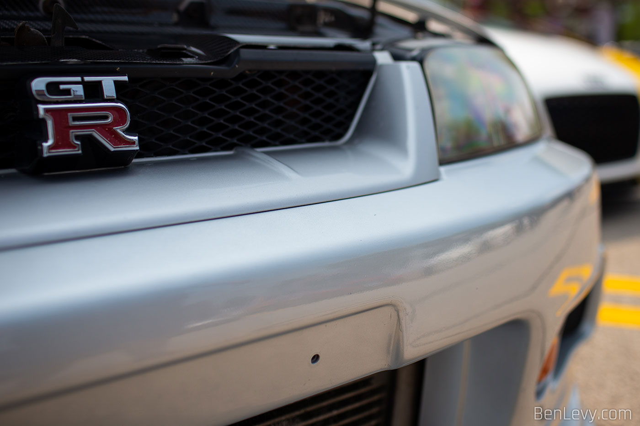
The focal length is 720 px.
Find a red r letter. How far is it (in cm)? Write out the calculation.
Position in the image: (85, 124)
Edges: (46, 127), (127, 125)
Apparent span = sqrt((127 - 46)^2 + (127 - 125)^2) = 81 px
Physical span: about 6.8 cm
Distance from the camera = focal length * physical span / apparent span = 720 * 6.8 / 81 = 60.4 cm
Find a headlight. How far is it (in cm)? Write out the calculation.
Position in the image: (478, 101)
Edges: (440, 47), (509, 146)
Apparent span = sqrt((509 - 440)^2 + (146 - 47)^2) = 121 px
Physical span: about 14.4 cm
Distance from the camera = focal length * physical span / apparent span = 720 * 14.4 / 121 = 85.7 cm
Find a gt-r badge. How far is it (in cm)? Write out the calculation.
Position in the image: (75, 125)
Edges: (19, 140), (129, 118)
Apparent span = sqrt((129 - 19)^2 + (140 - 118)^2) = 112 px
Physical span: about 9.5 cm
Distance from the camera = focal length * physical span / apparent span = 720 * 9.5 / 112 = 61.1 cm
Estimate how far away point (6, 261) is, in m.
0.550
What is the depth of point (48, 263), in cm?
55.6
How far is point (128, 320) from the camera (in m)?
0.559
